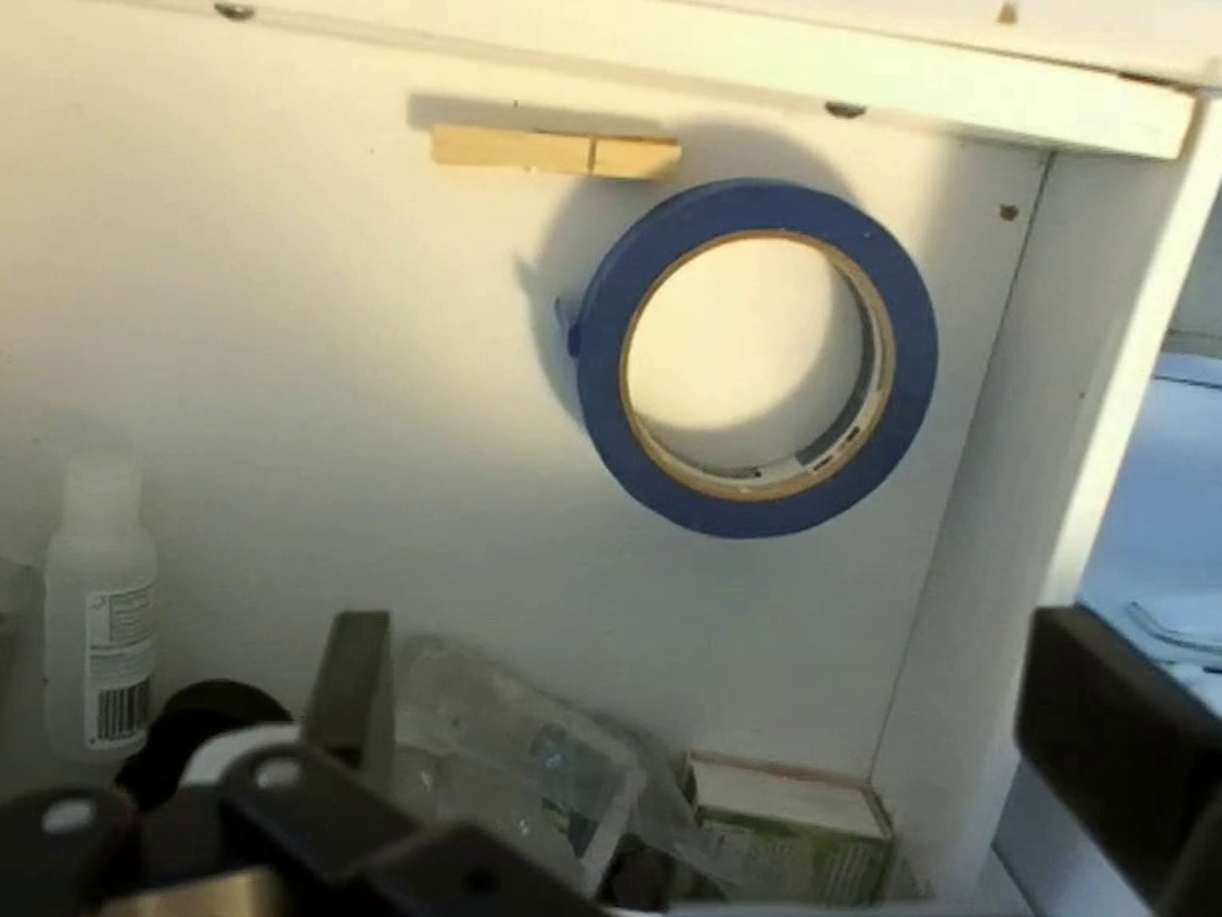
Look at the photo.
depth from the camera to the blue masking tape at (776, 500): 36.2 centimeters
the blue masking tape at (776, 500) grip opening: 10.5 centimeters
